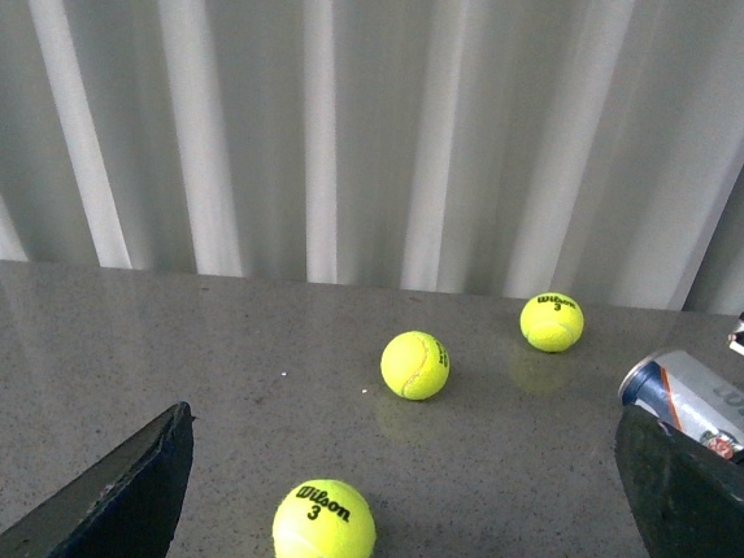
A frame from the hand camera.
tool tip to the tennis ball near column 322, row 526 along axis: 14.0 cm
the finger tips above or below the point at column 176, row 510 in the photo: Above
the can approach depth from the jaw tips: 22.2 cm
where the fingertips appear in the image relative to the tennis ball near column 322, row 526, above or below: Above
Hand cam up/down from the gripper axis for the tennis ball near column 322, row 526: Down
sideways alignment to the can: Right: 22.2 cm
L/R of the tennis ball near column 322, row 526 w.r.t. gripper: Left
